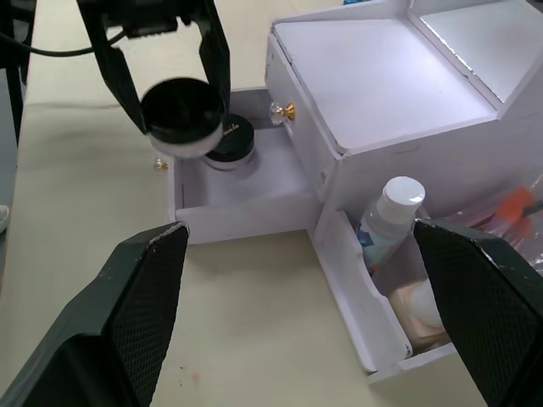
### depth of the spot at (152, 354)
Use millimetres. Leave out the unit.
71

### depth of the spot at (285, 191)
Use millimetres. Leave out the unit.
307

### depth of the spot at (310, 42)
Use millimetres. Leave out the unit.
268

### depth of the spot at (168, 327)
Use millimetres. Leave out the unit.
81

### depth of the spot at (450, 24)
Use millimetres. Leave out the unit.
295

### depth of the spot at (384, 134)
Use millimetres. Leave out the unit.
208

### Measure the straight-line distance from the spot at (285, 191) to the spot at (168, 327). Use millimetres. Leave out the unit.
232

